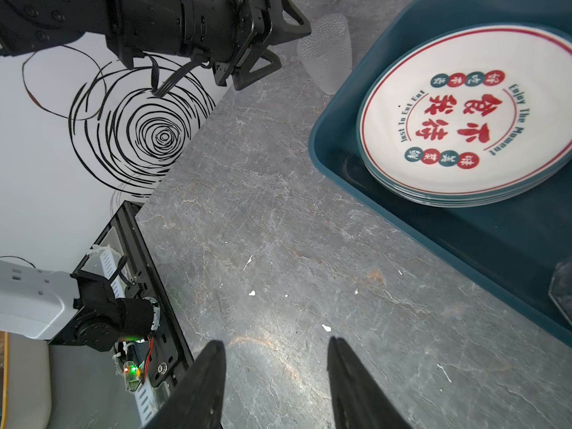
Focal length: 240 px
### How much should the hand move up or down, in its own frame, to line up with the frosted tumbler @ x=324, y=49 (meters)?
up 0.127

### State the lateral offset of the dark teal plastic bin @ x=505, y=242 with respect to the gripper tips. Give it in meters.
right 0.224

### Please tell me the depth of the dark teal plastic bin @ x=505, y=242 as seen from the camera. Give it in meters.
0.230

### The frosted tumbler @ x=324, y=49 left of the gripper? Yes or no?
No

